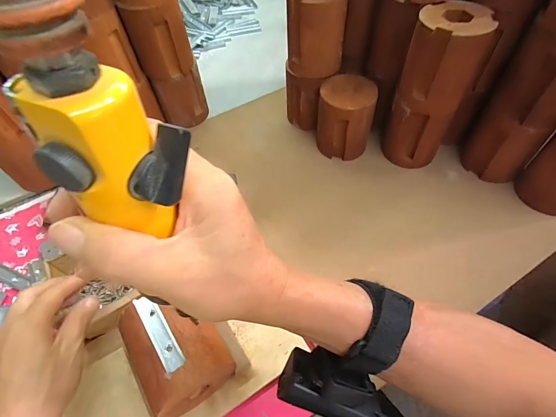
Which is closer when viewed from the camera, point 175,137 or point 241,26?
point 175,137

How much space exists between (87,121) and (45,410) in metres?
0.248

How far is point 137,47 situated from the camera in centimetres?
43.7

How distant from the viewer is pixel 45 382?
0.238 meters

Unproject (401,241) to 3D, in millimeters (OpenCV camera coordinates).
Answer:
(159, 42, 410)

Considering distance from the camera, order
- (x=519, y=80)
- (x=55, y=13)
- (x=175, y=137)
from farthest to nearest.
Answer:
(x=519, y=80) > (x=175, y=137) > (x=55, y=13)

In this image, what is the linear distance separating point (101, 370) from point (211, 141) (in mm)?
348

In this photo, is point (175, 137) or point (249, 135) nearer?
point (175, 137)

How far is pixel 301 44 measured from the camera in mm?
424

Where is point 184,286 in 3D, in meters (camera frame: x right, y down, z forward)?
(-0.042, 0.035, 0.142)

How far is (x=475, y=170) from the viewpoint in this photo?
457 millimetres

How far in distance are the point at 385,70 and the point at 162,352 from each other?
0.431 metres

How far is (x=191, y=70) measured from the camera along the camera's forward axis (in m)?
0.492

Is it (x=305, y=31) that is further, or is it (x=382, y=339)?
(x=305, y=31)

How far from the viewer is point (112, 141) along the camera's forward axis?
0.348 feet

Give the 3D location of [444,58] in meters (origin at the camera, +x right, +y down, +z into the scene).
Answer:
(0.175, -0.159, 0.337)

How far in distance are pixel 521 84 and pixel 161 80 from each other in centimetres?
46.5

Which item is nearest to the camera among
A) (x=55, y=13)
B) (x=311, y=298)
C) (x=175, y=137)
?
(x=55, y=13)

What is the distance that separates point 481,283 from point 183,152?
38.7 centimetres

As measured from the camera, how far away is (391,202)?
17.34 inches

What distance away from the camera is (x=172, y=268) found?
0.447ft

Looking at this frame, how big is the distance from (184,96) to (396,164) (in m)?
0.349

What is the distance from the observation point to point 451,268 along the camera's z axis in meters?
0.389
